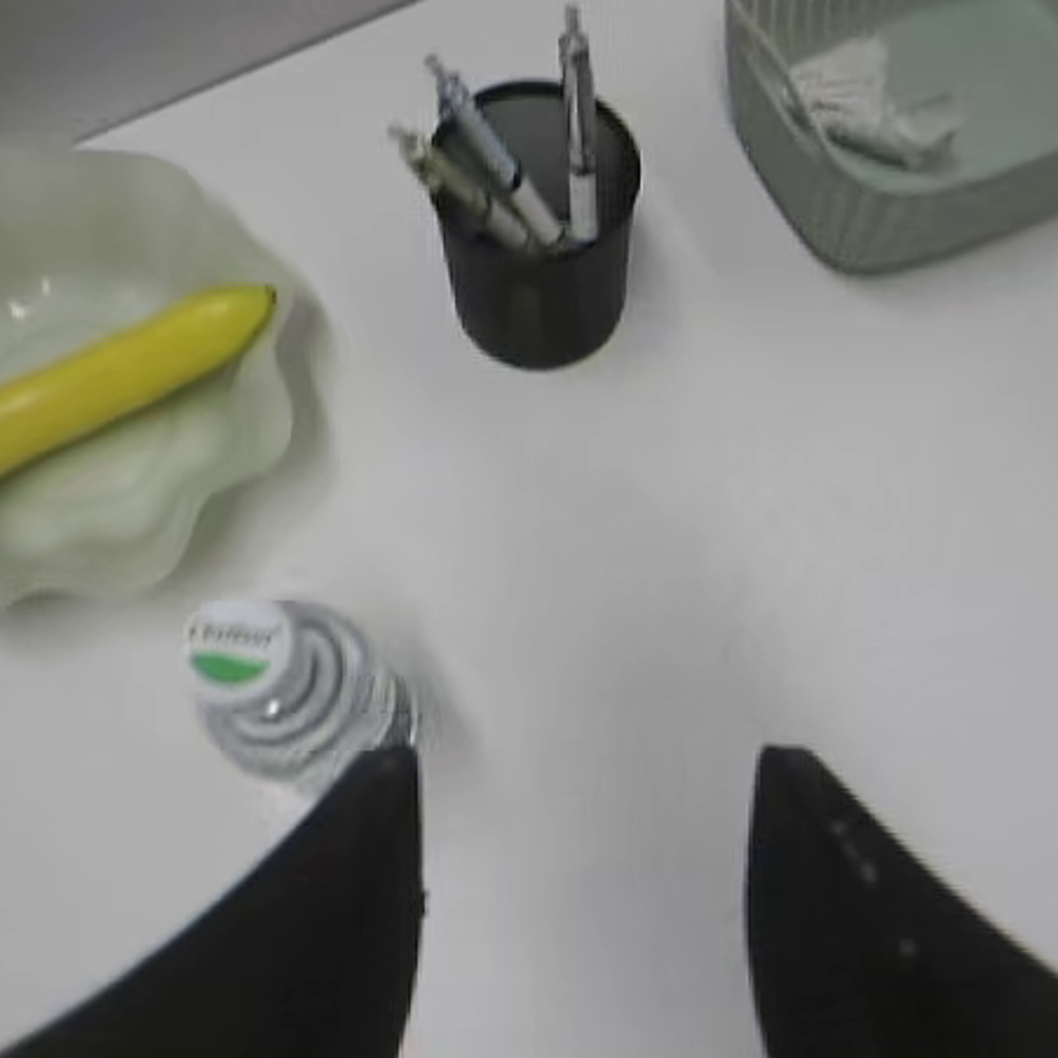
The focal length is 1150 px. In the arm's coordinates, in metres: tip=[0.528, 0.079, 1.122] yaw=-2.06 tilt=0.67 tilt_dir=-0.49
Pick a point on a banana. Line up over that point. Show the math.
Banana: pixel (55, 416)
Spot straight below the gripper: (562, 866)
Gap right in the picture ≈ -0.212 m
Gap up in the picture ≈ 0.177 m
Picture right, in the arm's axes = (cos(yaw), sin(yaw)) = (cos(-2.06), sin(-2.06)) = (-0.470, -0.883)
Picture up, in the arm's axes = (-sin(yaw), cos(yaw)) = (0.883, -0.470)
Move = gap right × picture right + gap up × picture up = -0.212 × (-0.470, -0.883) + 0.177 × (0.883, -0.470) = (0.256, 0.104) m
New position = tip + move = (0.528, 0.079) + (0.256, 0.104) = (0.784, 0.183) m
Distance to move = √(0.256² + 0.104²) = 0.276 m
Lined up before moving (within 0.02 m)? 0.276 ≥ 0.02, so no
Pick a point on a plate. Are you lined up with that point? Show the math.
Plate: pixel (186, 212)
Spot straight below the gripper: (562, 866)
Gap right in the picture ≈ -0.164 m
Gap up in the picture ≈ 0.266 m
Picture right, in the arm's axes = (cos(yaw), sin(yaw)) = (cos(-2.06), sin(-2.06)) = (-0.470, -0.883)
Picture up, in the arm's axes = (-sin(yaw), cos(yaw)) = (0.883, -0.470)
Move = gap right × picture right + gap up × picture up = -0.164 × (-0.470, -0.883) + 0.266 × (0.883, -0.470) = (0.312, 0.020) m
New position = tip + move = (0.528, 0.079) + (0.312, 0.020) = (0.840, 0.099) m
Distance to move = √(0.312² + 0.020²) = 0.313 m
Lined up (within 0.02 m)? 0.313 ≥ 0.02, so no
